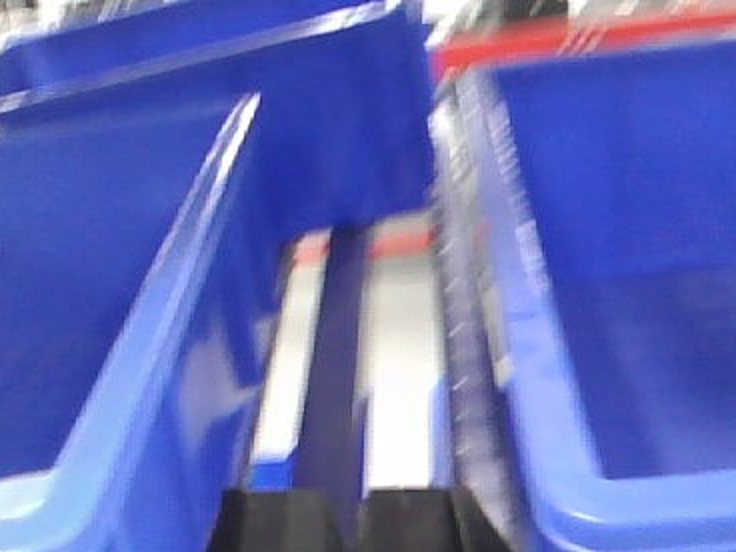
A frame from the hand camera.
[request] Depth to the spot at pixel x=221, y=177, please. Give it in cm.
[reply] It's roughly 56.1 centimeters from the lens.
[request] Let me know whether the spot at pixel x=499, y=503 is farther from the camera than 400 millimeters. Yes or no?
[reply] Yes
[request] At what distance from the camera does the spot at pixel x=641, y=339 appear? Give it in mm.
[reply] 658 millimeters.
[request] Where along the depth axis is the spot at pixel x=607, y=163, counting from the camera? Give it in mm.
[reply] It's about 689 millimeters away.
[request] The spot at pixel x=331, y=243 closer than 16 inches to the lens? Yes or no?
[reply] No
